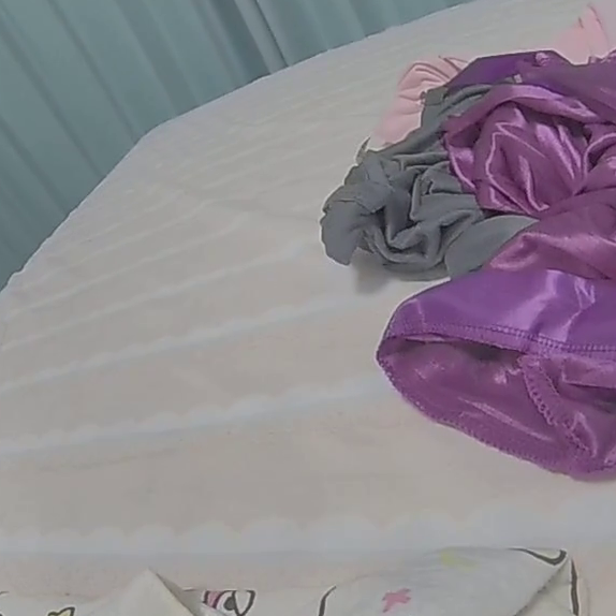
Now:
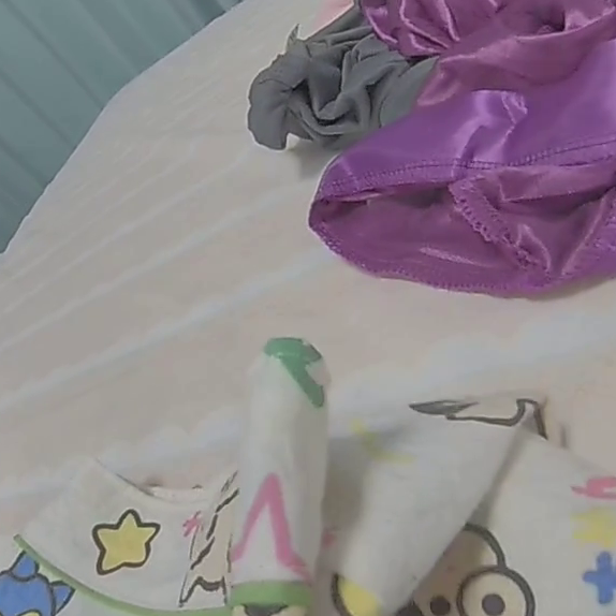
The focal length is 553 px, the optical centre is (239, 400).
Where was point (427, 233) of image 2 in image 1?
[483, 387]
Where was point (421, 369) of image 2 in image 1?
[470, 524]
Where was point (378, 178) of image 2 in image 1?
[446, 328]
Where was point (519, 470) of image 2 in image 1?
out of view
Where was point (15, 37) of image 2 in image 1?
[59, 52]
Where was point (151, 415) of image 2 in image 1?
[194, 507]
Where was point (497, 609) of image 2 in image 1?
out of view
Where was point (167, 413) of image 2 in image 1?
[212, 509]
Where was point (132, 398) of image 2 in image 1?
[172, 482]
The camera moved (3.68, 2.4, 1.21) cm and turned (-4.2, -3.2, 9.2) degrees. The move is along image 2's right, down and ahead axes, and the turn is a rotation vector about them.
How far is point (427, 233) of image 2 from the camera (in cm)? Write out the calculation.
Same point in image 1: (483, 387)
Lens distortion: too large to triangulate
Depth by eye ~ 18.0 cm
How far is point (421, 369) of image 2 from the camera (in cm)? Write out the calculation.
Same point in image 1: (470, 524)
Lens distortion: too large to triangulate
Depth by eye ~ 15.7 cm
